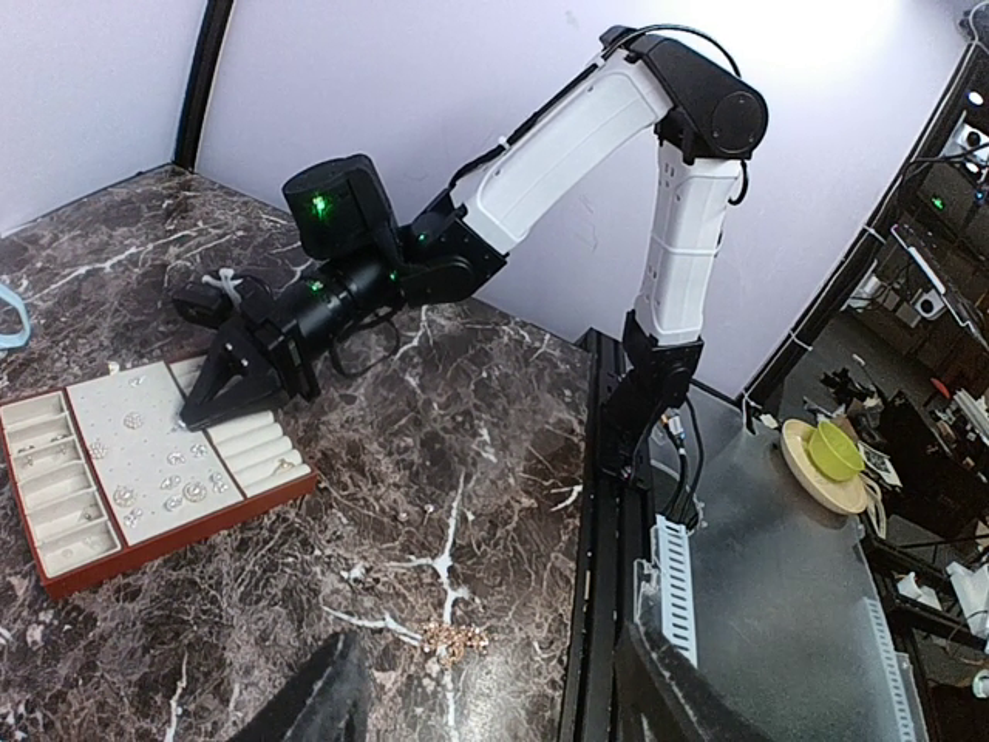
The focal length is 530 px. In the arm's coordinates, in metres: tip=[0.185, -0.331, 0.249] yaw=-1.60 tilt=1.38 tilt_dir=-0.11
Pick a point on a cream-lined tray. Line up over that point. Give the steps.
Cream-lined tray: pixel (118, 486)
Spot straight below the gripper: below the image
Offset right in the image ≈ -0.174 m
Offset up in the image ≈ 0.145 m
Image right, in the arm's axes = (cos(yaw), sin(yaw)) = (cos(-1.60), sin(-1.60)) = (-0.029, -1.000)
Image up, in the arm's axes = (-sin(yaw), cos(yaw)) = (1.000, -0.029)
Move = offset right × image right + offset up × image up = -0.174 × (-0.029, -1.000) + 0.145 × (1.000, -0.029) = (0.150, 0.170) m
Goal = tip + move = (0.185, -0.331) + (0.150, 0.170) = (0.335, -0.161) m
Length of the move = √(0.150² + 0.170²) = 0.227 m
Lined up before moving (within 0.02 m)? 0.227 ≥ 0.02, so no
